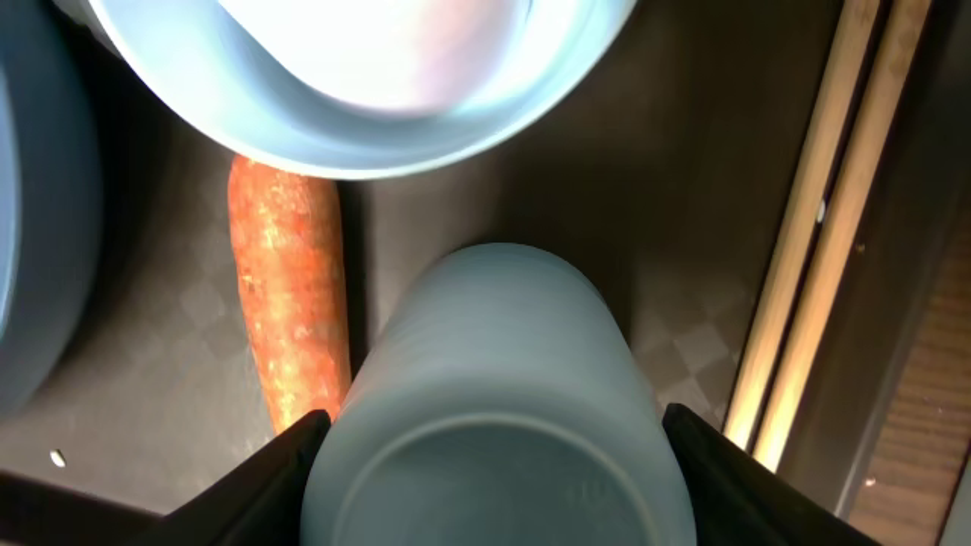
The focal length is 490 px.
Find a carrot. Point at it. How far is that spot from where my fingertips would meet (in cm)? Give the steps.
Where the fingertips would meet: at (480, 451), depth ≈ 9.5 cm
Carrot: at (284, 211), depth ≈ 12.2 cm
Ahead = object depth - fingertip depth = 12.2 - 9.5 = 2.7 cm
Right of the fingertips ≈ -4.9 cm
Down from the fingertips ≈ -5.0 cm
Straight-line distance = √(ahead² + right² + down²) = √(2.7² + (-4.9)² + (-5.0)²) = 7.5 cm
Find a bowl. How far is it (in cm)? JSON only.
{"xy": [201, 61], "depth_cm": 10.8}
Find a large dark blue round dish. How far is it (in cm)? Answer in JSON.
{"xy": [49, 149], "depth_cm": 10.9}
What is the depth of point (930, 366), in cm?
14.4
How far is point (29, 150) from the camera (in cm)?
10.3
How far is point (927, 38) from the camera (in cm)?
13.0
